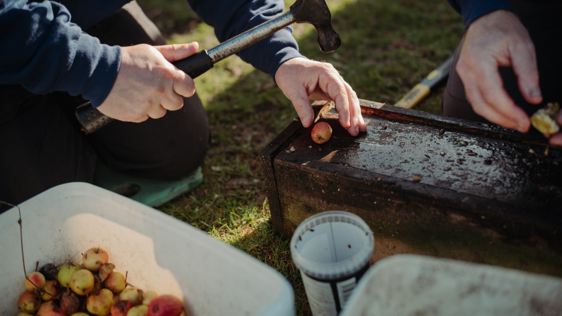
Q: What distance is there between the black rubber grip at x=183, y=65 and the spot at x=93, y=87? Use a full sentence.
A: The segment joining the black rubber grip at x=183, y=65 and the spot at x=93, y=87 has a length of 112 millimeters.
Q: Which of the black rubber grip at x=183, y=65 or the spot at x=197, y=198 is the shorter distance from the camera? Use a full sentence.
A: Comparing how far the black rubber grip at x=183, y=65 and the spot at x=197, y=198 are from the camera, the nearer is the black rubber grip at x=183, y=65.
Q: Depth-wise, the spot at x=543, y=248 or the spot at x=74, y=164: which comes first? Use a full sentence.
A: In the comparison between the spot at x=543, y=248 and the spot at x=74, y=164, the closer to the camera is the spot at x=543, y=248.
Q: Is it more than 300 millimeters from the camera to the spot at x=93, y=87?
A: yes
